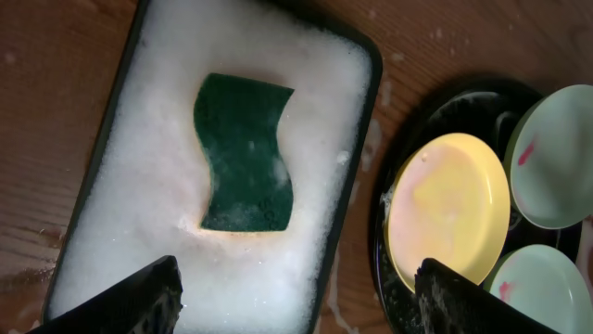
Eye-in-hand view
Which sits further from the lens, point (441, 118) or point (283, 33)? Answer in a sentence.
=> It's point (441, 118).
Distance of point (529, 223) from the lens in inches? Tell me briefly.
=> Close to 16.0 inches.
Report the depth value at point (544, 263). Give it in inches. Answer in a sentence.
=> Point (544, 263) sits about 16.1 inches away.
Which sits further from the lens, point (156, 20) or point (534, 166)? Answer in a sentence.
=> Point (534, 166) is the farther one.
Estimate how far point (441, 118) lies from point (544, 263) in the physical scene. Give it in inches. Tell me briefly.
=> About 10.6 inches.
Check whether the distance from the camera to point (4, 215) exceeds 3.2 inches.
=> Yes
